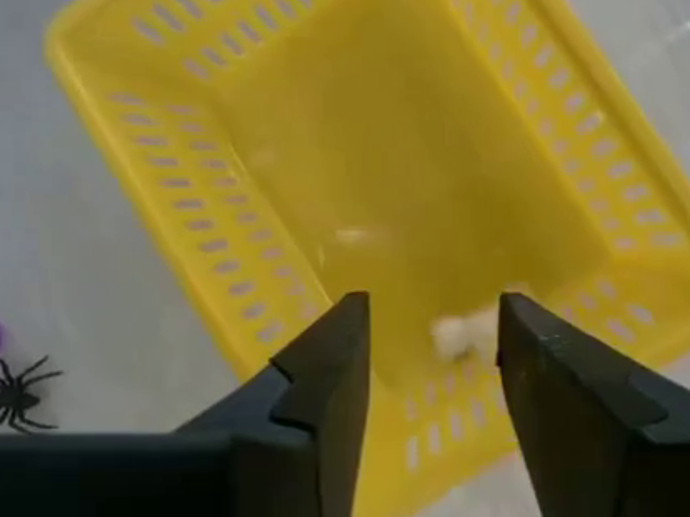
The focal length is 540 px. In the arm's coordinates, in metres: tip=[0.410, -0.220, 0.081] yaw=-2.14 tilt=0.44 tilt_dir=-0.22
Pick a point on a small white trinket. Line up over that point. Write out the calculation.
Small white trinket: at (460, 332)
Where the gripper would land: (461, 300)
Error right in the image ≈ 0.000 m
Error up in the image ≈ -0.009 m
Image right, in the arm's axes = (cos(yaw), sin(yaw)) = (cos(-2.14), sin(-2.14)) = (-0.539, -0.842)
Image up, in the arm's axes = (-sin(yaw), cos(yaw)) = (0.842, -0.539)
Move = error right * image right + error up * image up = 0.000 * (-0.539, -0.842) + (-0.009) * (0.842, -0.539) = (-0.008, 0.005) m
New position = tip + move = (0.410, -0.220) + (-0.008, 0.005) = (0.402, -0.215) m
Distance to move = sqrt((-0.008)^2 + 0.005^2) = 0.009 m
Lined up before moving (within 0.02 m)? 0.009 < 0.02, so yes
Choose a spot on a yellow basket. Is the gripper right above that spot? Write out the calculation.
Yellow basket: at (415, 170)
Where the gripper would land: (461, 300)
Error right in the image ≈ -0.015 m
Error up in the image ≈ 0.044 m
Image right, in the arm's axes = (cos(yaw), sin(yaw)) = (cos(-2.14), sin(-2.14)) = (-0.539, -0.842)
Image up, in the arm's axes = (-sin(yaw), cos(yaw)) = (0.842, -0.539)
Move = error right * image right + error up * image up = -0.015 * (-0.539, -0.842) + 0.044 * (0.842, -0.539) = (0.045, -0.011) m
New position = tip + move = (0.410, -0.220) + (0.045, -0.011) = (0.455, -0.231) m
Distance to move = sqrt(0.045^2 + (-0.011)^2) = 0.046 m
Lined up (within 0.02 m)? 0.046 >= 0.02, so no
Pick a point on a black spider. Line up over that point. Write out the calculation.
Black spider: at (17, 394)
Where the gripper would land: (461, 300)
Error right in the image ≈ -0.167 m
Error up in the image ≈ -0.038 m
Image right, in the arm's axes = (cos(yaw), sin(yaw)) = (cos(-2.14), sin(-2.14)) = (-0.539, -0.842)
Image up, in the arm's axes = (-sin(yaw), cos(yaw)) = (0.842, -0.539)
Move = error right * image right + error up * image up = -0.167 * (-0.539, -0.842) + (-0.038) * (0.842, -0.539) = (0.058, 0.161) m
New position = tip + move = (0.410, -0.220) + (0.058, 0.161) = (0.468, -0.059) m
Distance to move = sqrt(0.058^2 + 0.161^2) = 0.171 m
Lined up before moving (within 0.02 m)? 0.171 >= 0.02, so no
